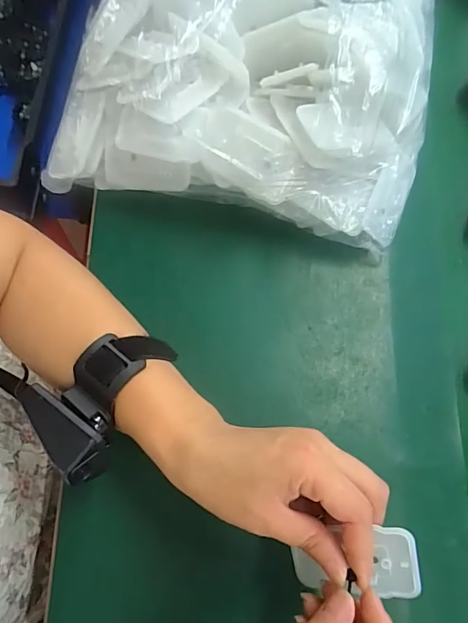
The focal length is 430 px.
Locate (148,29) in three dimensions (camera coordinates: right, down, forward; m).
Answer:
(-0.059, -0.192, 0.342)

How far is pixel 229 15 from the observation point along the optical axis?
346mm

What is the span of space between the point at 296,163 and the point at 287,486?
22.8 centimetres

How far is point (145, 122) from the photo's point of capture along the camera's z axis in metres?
0.34

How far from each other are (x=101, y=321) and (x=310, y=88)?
0.750ft

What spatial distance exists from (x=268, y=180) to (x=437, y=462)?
24.4 centimetres

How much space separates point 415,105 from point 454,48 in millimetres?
191

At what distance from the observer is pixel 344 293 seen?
0.36 meters

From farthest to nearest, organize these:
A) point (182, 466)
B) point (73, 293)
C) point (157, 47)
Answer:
point (157, 47), point (73, 293), point (182, 466)

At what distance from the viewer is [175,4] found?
0.34 meters

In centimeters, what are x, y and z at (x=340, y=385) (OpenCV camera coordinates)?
(8.3, 6.0, 33.2)

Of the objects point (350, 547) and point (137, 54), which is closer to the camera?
point (350, 547)

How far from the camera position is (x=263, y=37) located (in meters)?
0.35

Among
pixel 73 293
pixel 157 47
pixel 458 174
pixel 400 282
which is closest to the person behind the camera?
pixel 73 293

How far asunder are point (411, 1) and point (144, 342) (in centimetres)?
31.8

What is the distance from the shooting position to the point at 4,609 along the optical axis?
323 mm

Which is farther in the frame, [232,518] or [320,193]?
[320,193]

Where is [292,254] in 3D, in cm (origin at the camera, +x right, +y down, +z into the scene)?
(4.9, -4.3, 36.7)

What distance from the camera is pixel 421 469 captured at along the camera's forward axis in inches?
11.98

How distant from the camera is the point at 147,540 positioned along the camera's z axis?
0.29 metres

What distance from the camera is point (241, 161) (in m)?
0.33

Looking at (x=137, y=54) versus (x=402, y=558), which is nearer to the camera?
(x=402, y=558)

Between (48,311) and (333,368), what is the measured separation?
20.9 centimetres
